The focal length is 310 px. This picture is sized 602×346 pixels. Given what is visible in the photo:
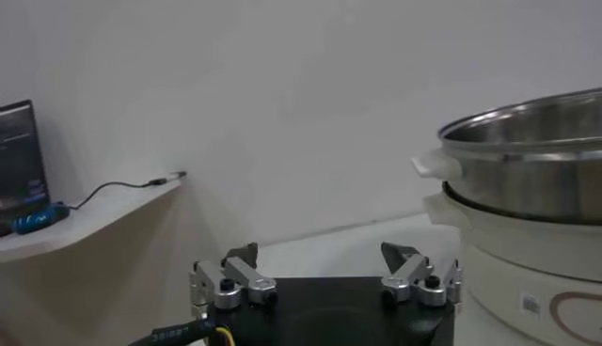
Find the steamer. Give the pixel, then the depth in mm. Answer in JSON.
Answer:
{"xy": [527, 180], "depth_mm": 270}

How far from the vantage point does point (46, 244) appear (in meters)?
0.416

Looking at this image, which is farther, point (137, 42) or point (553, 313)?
point (137, 42)

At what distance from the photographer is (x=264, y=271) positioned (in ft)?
2.015

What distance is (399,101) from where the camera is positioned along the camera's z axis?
2.125 ft

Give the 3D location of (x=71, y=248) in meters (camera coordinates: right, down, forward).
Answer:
(-0.599, 0.187, 0.786)

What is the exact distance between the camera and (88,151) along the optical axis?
72.4 centimetres

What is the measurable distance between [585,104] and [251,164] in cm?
58.4

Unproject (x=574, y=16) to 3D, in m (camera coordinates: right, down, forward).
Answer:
(0.517, -0.304, 0.586)

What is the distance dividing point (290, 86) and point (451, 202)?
420 millimetres

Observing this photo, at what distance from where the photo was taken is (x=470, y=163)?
12.58 inches

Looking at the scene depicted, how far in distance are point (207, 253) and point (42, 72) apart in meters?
0.554

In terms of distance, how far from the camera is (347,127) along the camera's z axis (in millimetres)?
668

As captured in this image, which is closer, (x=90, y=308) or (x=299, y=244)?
(x=299, y=244)

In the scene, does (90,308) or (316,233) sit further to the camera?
(90,308)

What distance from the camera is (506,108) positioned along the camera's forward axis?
1.505 feet

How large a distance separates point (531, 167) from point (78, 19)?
85.6cm

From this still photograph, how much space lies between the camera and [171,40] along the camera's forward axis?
65.6 centimetres
